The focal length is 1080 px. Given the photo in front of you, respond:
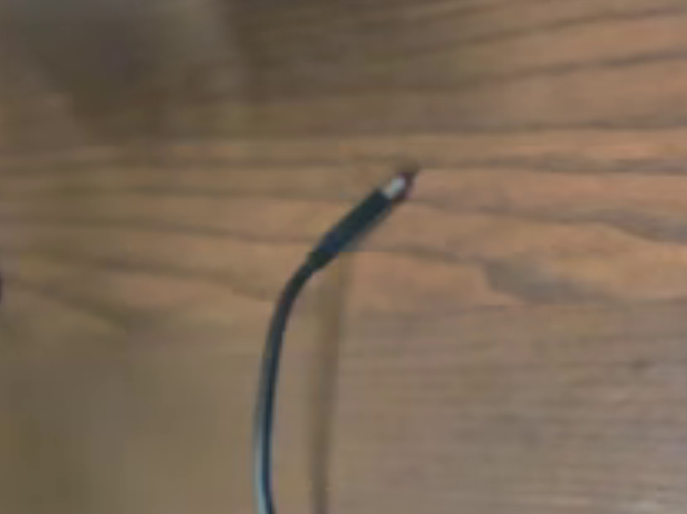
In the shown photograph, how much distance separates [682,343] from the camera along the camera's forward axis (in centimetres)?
25.6

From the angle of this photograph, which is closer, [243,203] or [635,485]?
[635,485]

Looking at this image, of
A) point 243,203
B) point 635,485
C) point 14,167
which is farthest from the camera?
point 14,167

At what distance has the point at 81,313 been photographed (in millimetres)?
423

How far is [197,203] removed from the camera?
38.4cm

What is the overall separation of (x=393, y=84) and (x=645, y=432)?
5.14 inches

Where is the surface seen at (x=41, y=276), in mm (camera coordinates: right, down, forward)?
(-113, 9, 443)

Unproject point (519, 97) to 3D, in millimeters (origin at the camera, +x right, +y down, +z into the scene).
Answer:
(49, -44, 295)

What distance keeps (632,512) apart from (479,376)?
5.8cm

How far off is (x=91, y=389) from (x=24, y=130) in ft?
0.36

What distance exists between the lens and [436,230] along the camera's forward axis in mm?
312

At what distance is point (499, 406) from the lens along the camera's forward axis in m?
0.29

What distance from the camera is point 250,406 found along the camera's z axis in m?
0.36

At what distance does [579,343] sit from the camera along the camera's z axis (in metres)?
0.28

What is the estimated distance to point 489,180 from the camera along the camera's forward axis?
30.0 centimetres

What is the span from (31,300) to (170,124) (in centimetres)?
10.0

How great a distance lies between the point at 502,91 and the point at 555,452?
10.1 cm

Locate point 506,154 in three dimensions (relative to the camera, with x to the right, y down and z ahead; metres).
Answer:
(0.046, -0.028, 0.297)

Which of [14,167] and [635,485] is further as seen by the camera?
[14,167]

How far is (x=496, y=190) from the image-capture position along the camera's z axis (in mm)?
298

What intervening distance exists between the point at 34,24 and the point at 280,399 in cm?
20.1

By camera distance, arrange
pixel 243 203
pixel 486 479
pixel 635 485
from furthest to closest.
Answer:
1. pixel 243 203
2. pixel 486 479
3. pixel 635 485
